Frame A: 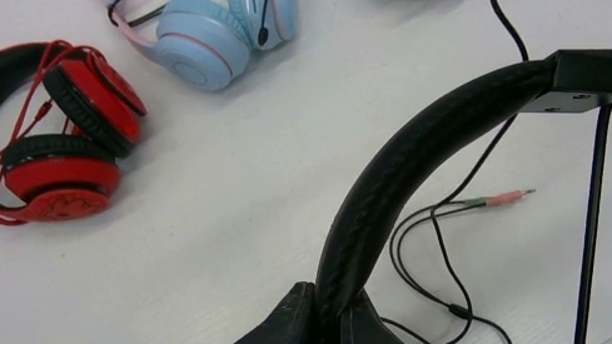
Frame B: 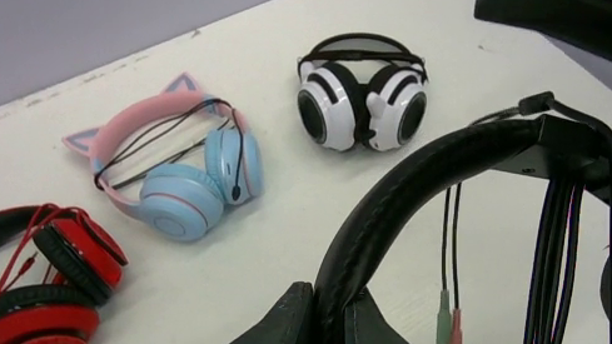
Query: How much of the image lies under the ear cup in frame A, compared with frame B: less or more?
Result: more
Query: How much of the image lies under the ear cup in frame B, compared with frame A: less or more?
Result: less
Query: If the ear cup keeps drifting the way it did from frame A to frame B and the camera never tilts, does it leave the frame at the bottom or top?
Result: bottom
